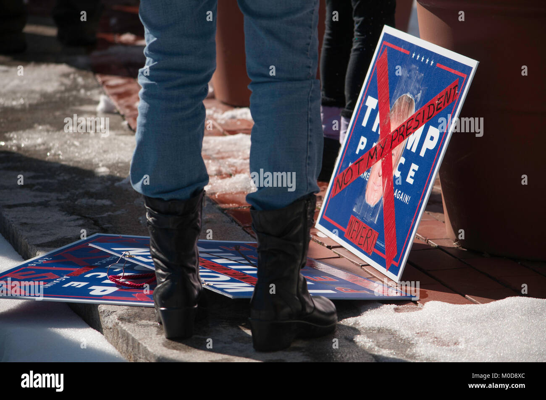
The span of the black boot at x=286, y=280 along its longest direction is 0.31 m.
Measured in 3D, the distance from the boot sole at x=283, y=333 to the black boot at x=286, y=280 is 0.12 m.
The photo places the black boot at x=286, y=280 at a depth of 2.12 m.
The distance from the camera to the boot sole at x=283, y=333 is 2.14 m.
